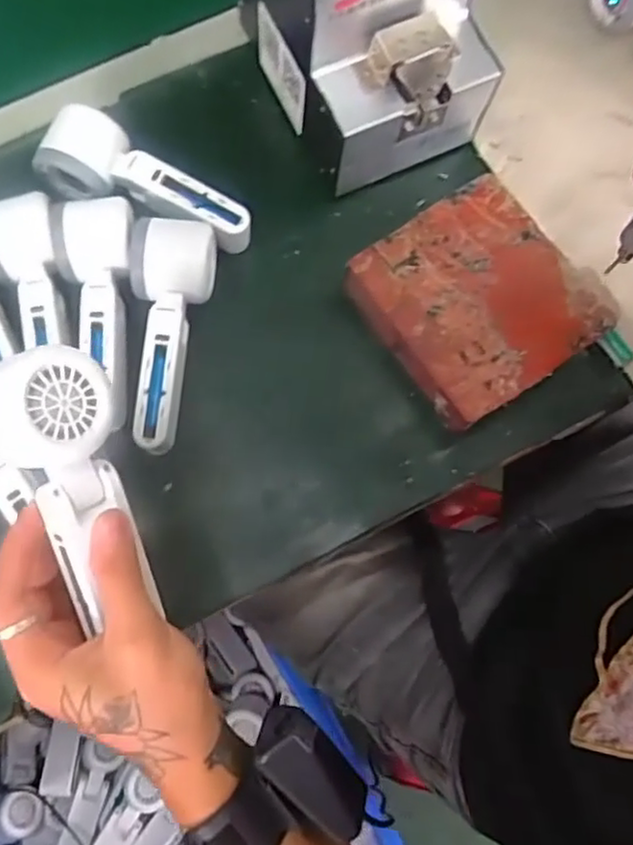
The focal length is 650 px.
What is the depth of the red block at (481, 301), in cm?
46.9
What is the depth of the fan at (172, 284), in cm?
46.5
